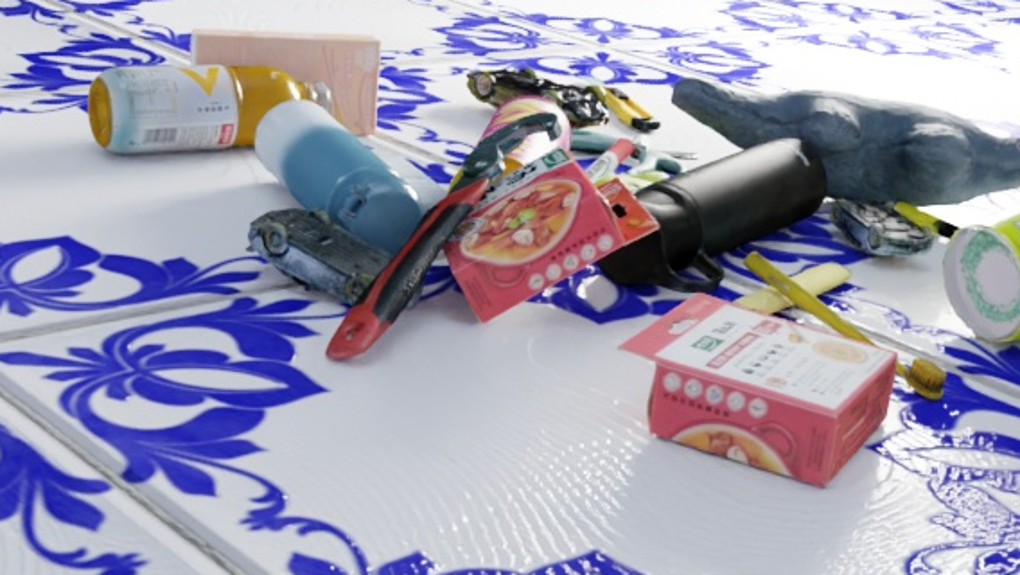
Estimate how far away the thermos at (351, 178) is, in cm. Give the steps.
Edges: (259, 120), (416, 228)
True span across the line of sight ≈ 13.5 cm
Span in the image = √((416 - 259)² + (228 - 120)²) = 191 px
Focal length ≈ 1650 px
Depth = focal length · true span / span in the image = 1650 · 13.5 / 191 = 116.6 cm
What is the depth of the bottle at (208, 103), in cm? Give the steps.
Edges: (87, 112), (330, 99)
True span across the line of sight ≈ 19.4 cm
Span in the image = √((330 - 87)² + (112 - 99)²) = 243 px
Depth = focal length · true span / span in the image = 1650 · 19.4 / 243 = 131.7 cm
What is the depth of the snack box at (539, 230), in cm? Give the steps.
Edges: (453, 276), (624, 185)
True span across the line of sight ≈ 12.5 cm
Span in the image = √((624 - 453)² + (276 - 185)²) = 194 px
Depth = focal length · true span / span in the image = 1650 · 12.5 / 194 = 106.3 cm
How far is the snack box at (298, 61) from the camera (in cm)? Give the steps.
Edges: (192, 56), (380, 64)
True span across the line of sight ≈ 15.9 cm
Span in the image = √((380 - 192)² + (64 - 56)²) = 188 px
Depth = focal length · true span / span in the image = 1650 · 15.9 / 188 = 139.5 cm
